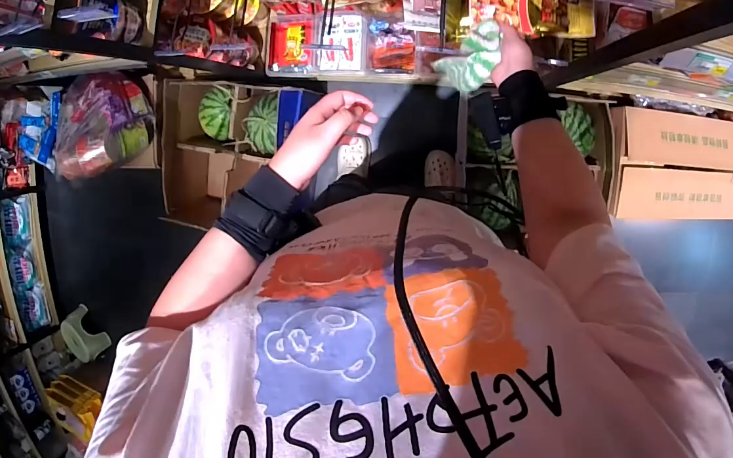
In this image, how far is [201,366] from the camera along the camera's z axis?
0.759 ft

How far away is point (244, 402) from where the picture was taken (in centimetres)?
20.3

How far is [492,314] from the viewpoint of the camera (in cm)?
23.0

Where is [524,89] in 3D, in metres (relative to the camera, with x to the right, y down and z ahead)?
(0.196, -0.172, 0.456)

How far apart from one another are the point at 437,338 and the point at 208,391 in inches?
5.45

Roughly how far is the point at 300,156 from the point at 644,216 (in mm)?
1133

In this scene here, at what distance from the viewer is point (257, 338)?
237mm

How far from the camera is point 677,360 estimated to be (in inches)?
6.70

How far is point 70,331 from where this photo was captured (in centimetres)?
164.6

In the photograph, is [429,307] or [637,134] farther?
[637,134]

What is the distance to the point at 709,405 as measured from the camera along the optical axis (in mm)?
143

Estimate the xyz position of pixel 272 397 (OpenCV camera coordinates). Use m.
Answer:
(-0.053, 0.094, 0.207)

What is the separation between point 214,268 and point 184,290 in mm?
39

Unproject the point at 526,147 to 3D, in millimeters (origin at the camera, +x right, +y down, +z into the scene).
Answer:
(184, -92, 436)

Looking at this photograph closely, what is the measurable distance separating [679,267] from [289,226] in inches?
66.27

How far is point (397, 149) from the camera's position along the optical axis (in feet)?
4.55

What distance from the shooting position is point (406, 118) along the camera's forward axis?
4.405 ft

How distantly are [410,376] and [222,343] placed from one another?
118 mm

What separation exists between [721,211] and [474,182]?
90.1 centimetres
